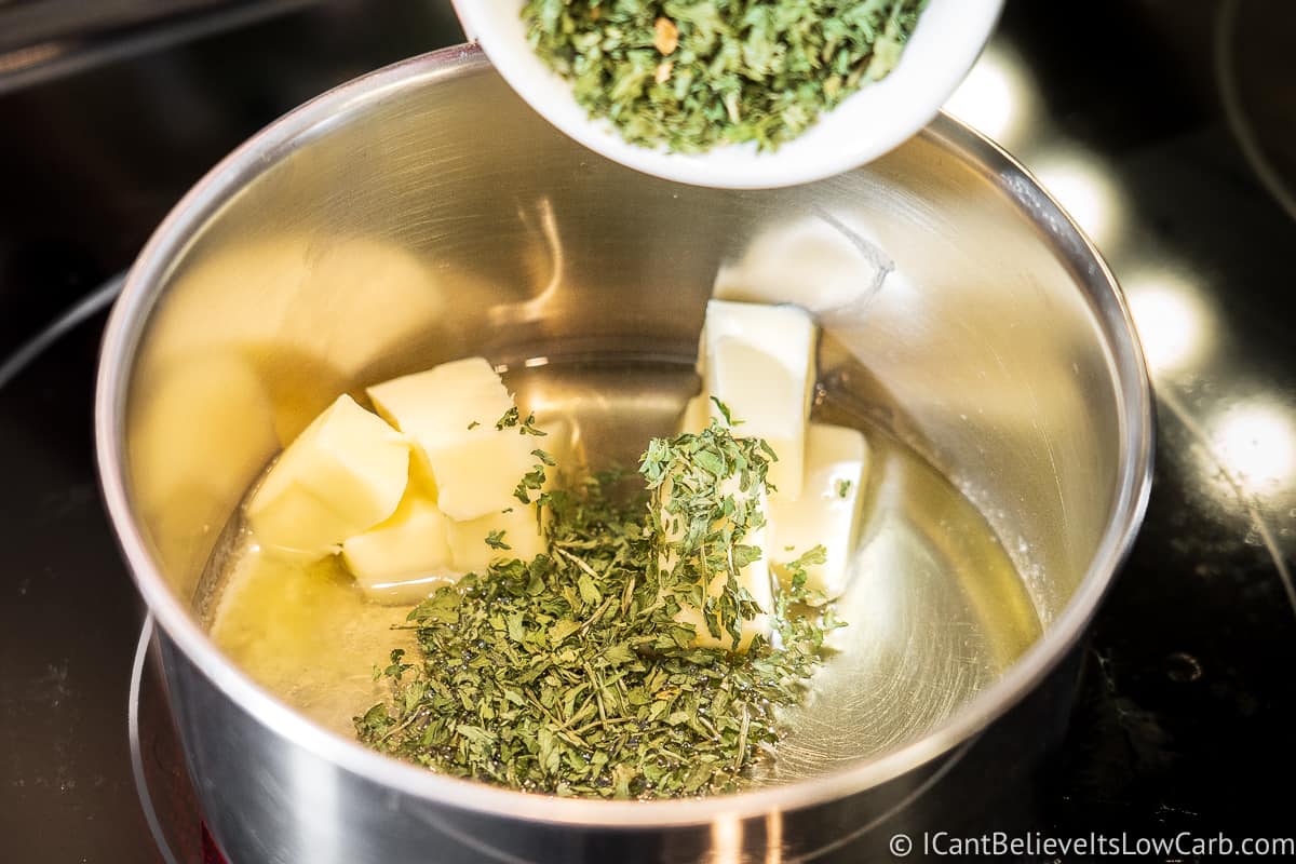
Find the true width of the butter cube near x=765, y=378. I need it in millimeters. -> 20
Taking depth into account, what's the distance between the butter cube near x=765, y=378 and the pile of dried herbs near x=608, y=644? I need it in millimeters. -> 60
